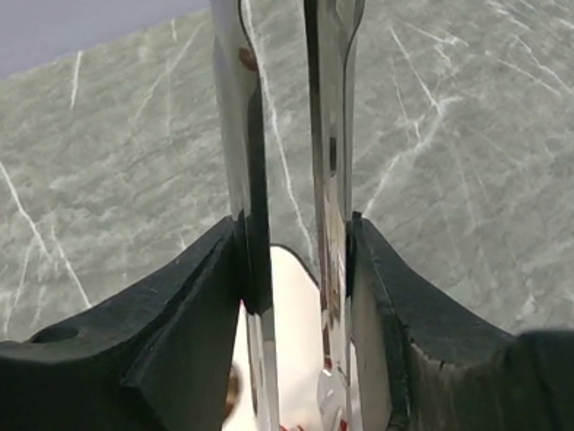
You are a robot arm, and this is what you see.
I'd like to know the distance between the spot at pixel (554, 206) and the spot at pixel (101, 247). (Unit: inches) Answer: They're about 11.4in apart.
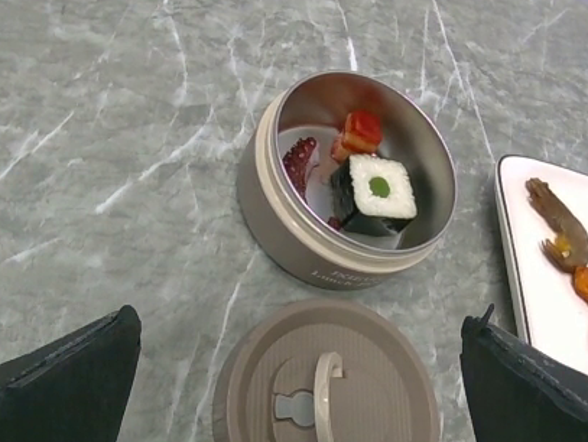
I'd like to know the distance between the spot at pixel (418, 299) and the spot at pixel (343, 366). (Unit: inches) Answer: They're about 3.1in apart.
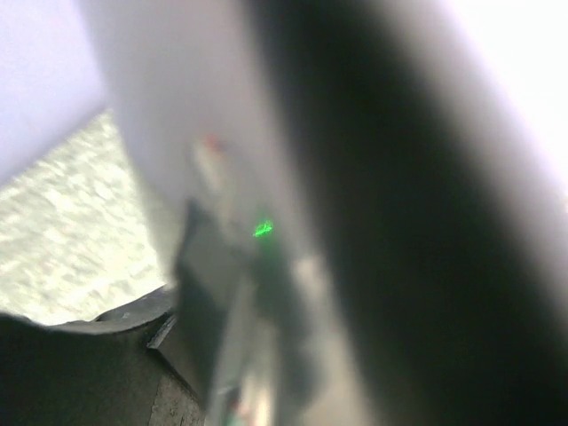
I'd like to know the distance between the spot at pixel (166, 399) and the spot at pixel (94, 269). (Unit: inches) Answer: They're about 14.9in apart.
